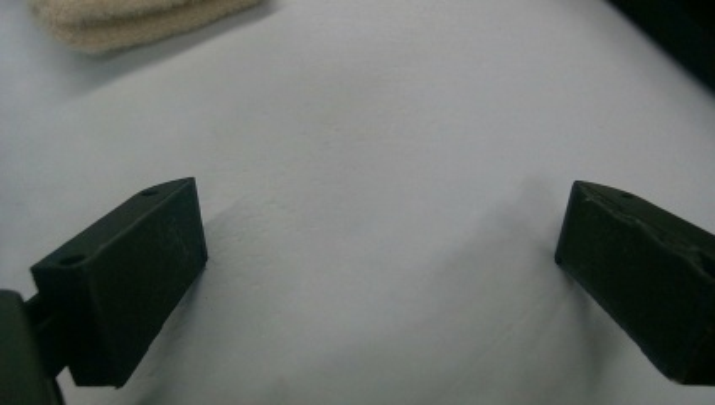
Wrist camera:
Input: If I'm looking through this camera, how far away is the surface at (322, 97) in centimeters? No need to be exact. Leave out the unit.
Output: 12
Input: distance from camera to the surface at (250, 124) in centimeters? No need to be exact. Leave out the unit.
Output: 11
Input: Need the farther of the surface at (157, 250) and the surface at (383, 274) from the camera.
Output: surface at (383, 274)
Input: Estimate the camera's range to the surface at (437, 372). Report lengths in centimeters. No need to be exact. Leave out the unit.
Output: 9
